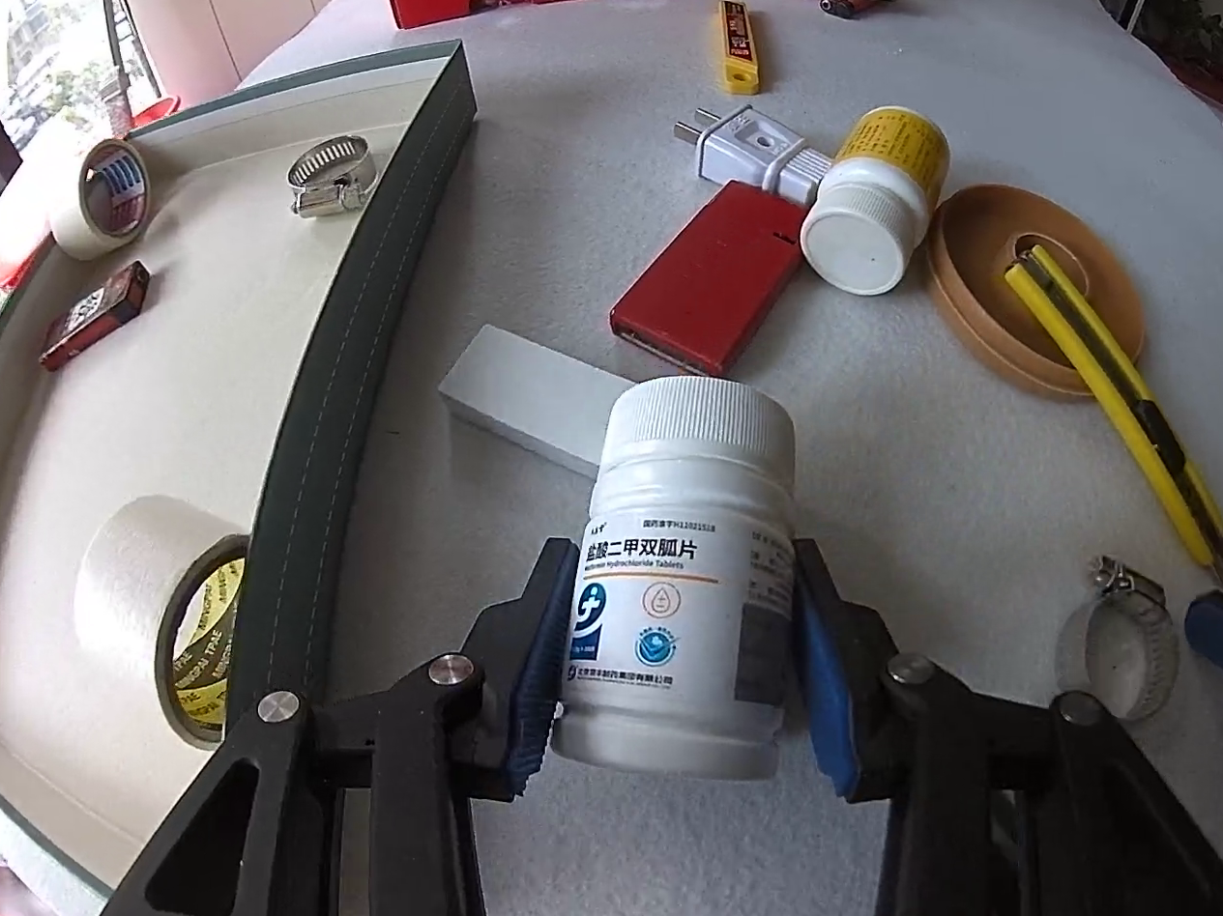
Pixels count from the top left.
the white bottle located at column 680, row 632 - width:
35 millimetres
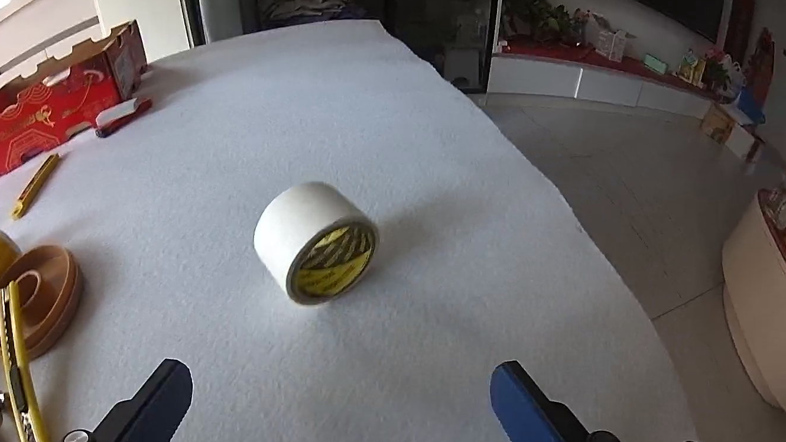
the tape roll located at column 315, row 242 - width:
53 millimetres
